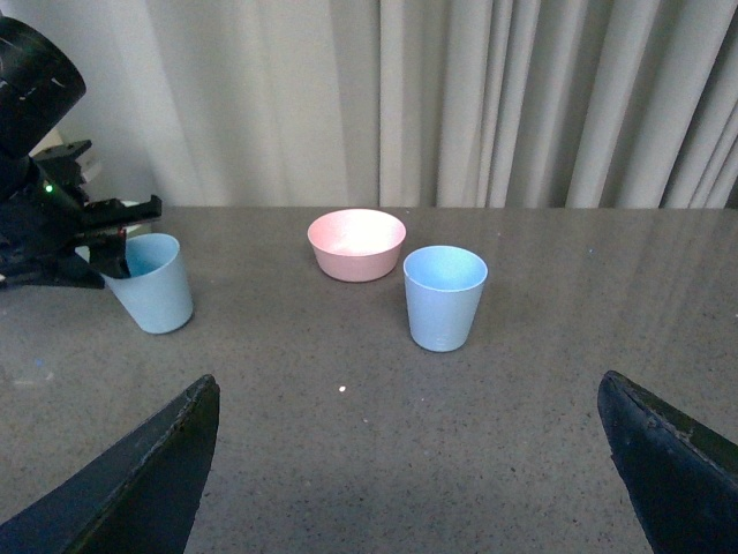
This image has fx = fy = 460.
[INFO] the cup at pixel (444, 276) sideways correction: Right: 66 mm
[INFO] camera-to-cup at pixel (444, 276) distance: 463 mm
